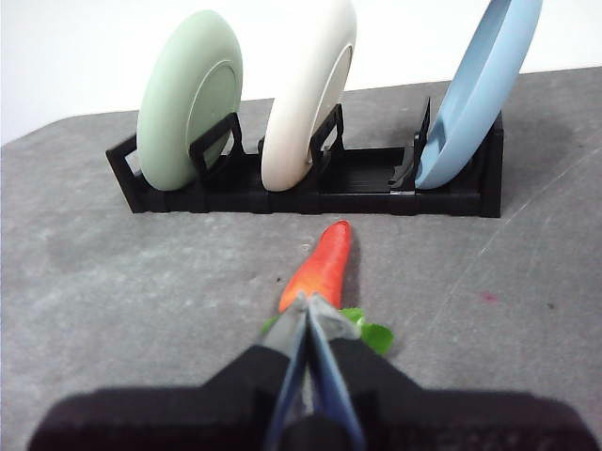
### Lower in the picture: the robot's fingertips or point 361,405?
point 361,405

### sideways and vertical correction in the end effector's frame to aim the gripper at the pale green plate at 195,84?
left 4.1 inches, then up 2.0 inches

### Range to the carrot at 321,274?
11.5 inches

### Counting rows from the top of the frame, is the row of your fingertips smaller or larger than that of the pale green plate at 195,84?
larger

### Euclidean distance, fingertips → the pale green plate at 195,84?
12.8 inches

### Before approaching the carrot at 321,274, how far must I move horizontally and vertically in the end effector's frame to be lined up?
right 0.4 inches, then down 2.6 inches

